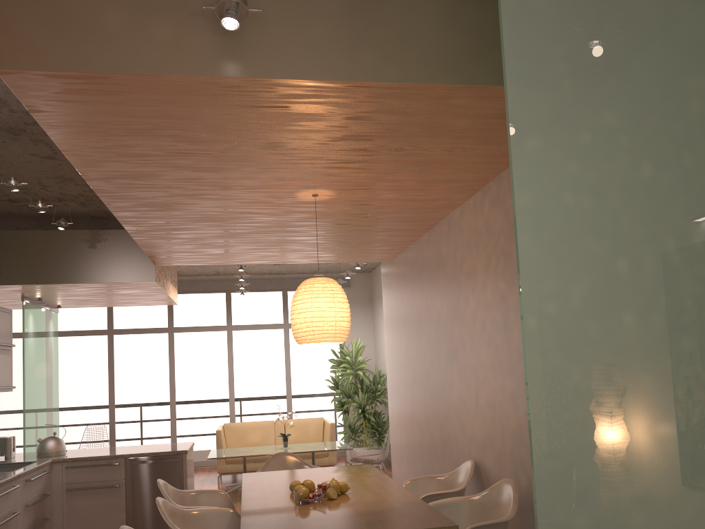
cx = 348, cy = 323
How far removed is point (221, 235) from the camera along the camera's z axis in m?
5.29

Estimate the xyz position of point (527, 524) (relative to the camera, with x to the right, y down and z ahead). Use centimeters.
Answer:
(110, 124, 374)

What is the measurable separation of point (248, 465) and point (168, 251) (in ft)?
13.8

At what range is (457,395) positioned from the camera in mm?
4884

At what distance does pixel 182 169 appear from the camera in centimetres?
356

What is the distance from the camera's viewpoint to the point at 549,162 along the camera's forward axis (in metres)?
1.54

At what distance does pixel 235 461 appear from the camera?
8.96 meters

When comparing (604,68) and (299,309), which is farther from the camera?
(299,309)

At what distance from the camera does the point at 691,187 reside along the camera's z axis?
1.60 m

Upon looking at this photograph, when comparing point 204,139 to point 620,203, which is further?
point 204,139

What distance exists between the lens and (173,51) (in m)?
2.47

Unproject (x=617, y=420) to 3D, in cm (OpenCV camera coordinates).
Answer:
(67, 24, 151)

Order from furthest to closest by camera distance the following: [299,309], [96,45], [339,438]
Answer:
[339,438] > [299,309] > [96,45]

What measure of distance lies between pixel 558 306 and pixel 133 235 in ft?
14.3

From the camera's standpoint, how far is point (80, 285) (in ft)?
21.4

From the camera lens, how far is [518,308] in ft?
12.3

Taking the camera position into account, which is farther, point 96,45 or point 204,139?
point 204,139

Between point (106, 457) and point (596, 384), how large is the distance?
16.8 feet

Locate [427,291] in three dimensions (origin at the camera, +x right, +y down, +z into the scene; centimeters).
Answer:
(73, -30, 557)

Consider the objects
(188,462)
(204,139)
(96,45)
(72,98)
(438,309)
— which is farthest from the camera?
(188,462)

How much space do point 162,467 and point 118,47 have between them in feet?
13.6

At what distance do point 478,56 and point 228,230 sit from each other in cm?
291

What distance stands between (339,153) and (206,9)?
111cm
